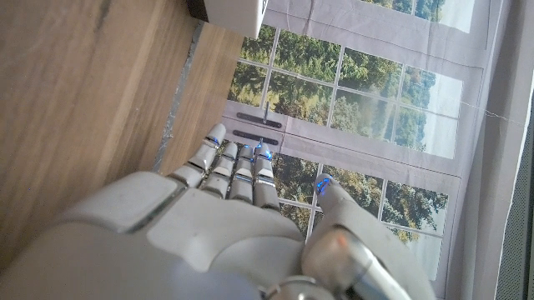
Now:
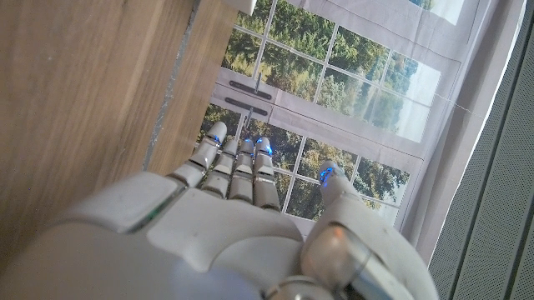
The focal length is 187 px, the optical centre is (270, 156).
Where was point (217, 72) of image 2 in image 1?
[223, 106]
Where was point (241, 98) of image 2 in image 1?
[249, 130]
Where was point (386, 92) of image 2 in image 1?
[405, 107]
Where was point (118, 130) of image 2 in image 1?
[97, 186]
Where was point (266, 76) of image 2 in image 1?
[274, 104]
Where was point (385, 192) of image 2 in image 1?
[422, 219]
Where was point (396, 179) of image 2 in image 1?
[433, 203]
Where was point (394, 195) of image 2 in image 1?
[433, 222]
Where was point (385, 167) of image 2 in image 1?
[417, 190]
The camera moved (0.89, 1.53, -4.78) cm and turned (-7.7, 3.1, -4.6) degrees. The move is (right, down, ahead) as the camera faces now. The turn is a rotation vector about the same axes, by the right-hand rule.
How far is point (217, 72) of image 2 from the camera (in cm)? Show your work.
In image 1: (223, 106)
Lens distortion: small, but non-square pixels can throw off triangulation
Depth by eye ≈ 50.2 cm
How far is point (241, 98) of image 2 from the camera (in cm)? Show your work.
In image 1: (249, 130)
Lens distortion: small
Without the rotation = (249, 130) rotated by (7.7, -3.1, 4.6) degrees = (241, 101)
Shift in y = 101 − 98 = 3 px, too small to triangulate
Depth by eye ≈ 53.1 cm
